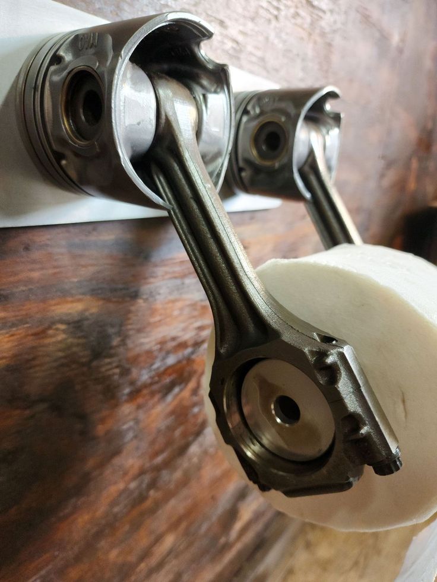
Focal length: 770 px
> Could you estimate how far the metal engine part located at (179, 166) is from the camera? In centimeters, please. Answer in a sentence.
The camera sees the metal engine part located at (179, 166) at a depth of 34.7cm.
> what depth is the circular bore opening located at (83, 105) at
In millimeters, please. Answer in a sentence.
The distance from the camera to the circular bore opening located at (83, 105) is 333mm.
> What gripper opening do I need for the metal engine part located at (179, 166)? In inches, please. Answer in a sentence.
The width of the metal engine part located at (179, 166) is 2.9in.
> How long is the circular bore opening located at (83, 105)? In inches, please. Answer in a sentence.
Measured end to end, the circular bore opening located at (83, 105) is approximately 1.2in.
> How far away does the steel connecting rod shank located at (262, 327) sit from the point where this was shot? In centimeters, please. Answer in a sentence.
The distance from the camera to the steel connecting rod shank located at (262, 327) is 33.3cm.
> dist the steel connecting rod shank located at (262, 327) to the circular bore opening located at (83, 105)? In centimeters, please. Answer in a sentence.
The segment joining the steel connecting rod shank located at (262, 327) and the circular bore opening located at (83, 105) has a length of 12.3cm.
